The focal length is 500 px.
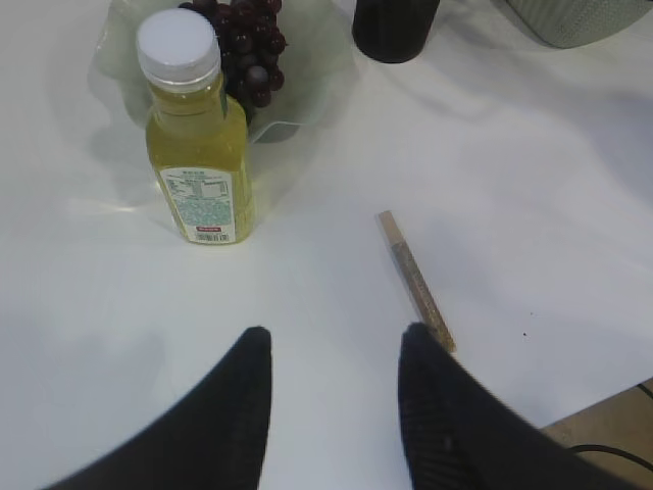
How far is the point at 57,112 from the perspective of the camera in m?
0.46

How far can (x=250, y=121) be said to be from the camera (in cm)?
43.7

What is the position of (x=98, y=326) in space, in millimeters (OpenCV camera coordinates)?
(-175, 75, 387)

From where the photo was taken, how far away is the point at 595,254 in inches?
17.86

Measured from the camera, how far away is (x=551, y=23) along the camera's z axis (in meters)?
0.53

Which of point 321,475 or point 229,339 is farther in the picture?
point 229,339

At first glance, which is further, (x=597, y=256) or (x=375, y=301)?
(x=597, y=256)

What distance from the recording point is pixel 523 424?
7.9 cm

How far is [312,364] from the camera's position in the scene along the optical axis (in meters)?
0.39

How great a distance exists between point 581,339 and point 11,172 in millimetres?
500

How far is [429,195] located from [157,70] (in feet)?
0.92

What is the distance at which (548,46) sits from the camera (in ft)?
1.82

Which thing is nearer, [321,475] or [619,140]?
[321,475]

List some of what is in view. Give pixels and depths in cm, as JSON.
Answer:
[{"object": "gold glitter glue tube", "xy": [417, 281], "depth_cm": 41.5}, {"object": "yellow bottle", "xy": [199, 143], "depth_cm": 30.0}]

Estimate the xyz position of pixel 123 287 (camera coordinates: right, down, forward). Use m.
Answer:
(-0.161, 0.047, 0.400)

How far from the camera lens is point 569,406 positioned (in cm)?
39.7

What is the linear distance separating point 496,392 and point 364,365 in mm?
105

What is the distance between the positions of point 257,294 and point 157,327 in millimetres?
80
